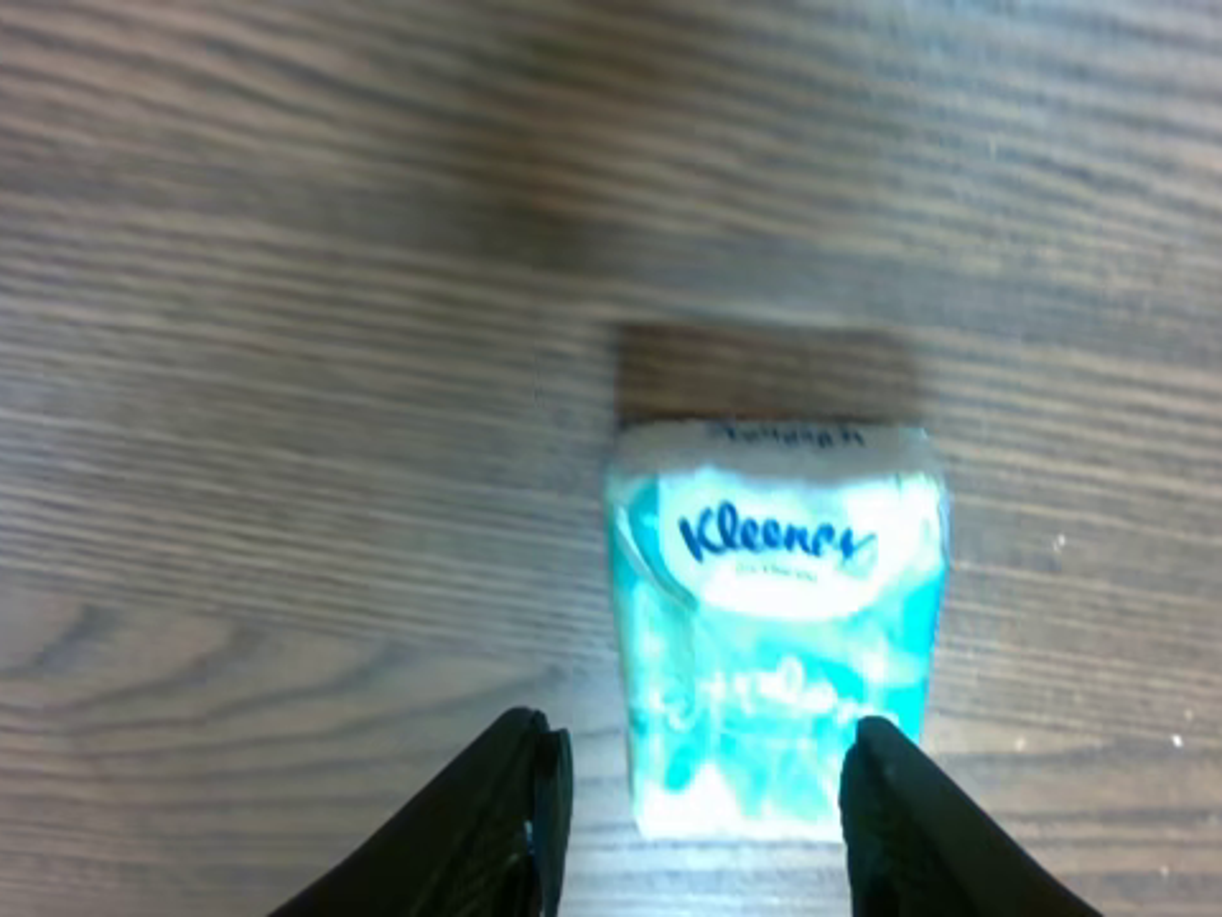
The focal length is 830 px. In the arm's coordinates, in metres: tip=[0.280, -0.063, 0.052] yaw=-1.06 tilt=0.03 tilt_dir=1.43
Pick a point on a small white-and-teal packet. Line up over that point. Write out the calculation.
Small white-and-teal packet: pixel (777, 518)
Going straight down, the gripper lands at: (697, 588)
Offset right in the picture ≈ 0.012 m
Offset up in the picture ≈ 0.012 m
Picture right, in the arm's axes = (cos(yaw), sin(yaw)) = (cos(-1.06), sin(-1.06)) = (0.489, -0.872)
Picture up, in the arm's axes = (-sin(yaw), cos(yaw)) = (0.872, 0.489)
Move = offset right × picture right + offset up × picture up = 0.012 × (0.489, -0.872) + 0.012 × (0.872, 0.489) = (0.016, -0.005) m
Target = tip + move = (0.280, -0.063) + (0.016, -0.005) = (0.296, -0.068) m
Distance to move = √(0.016² + (-0.005)²) = 0.017 m
Lined up before moving (within 0.02 m)? 0.017 < 0.02, so yes
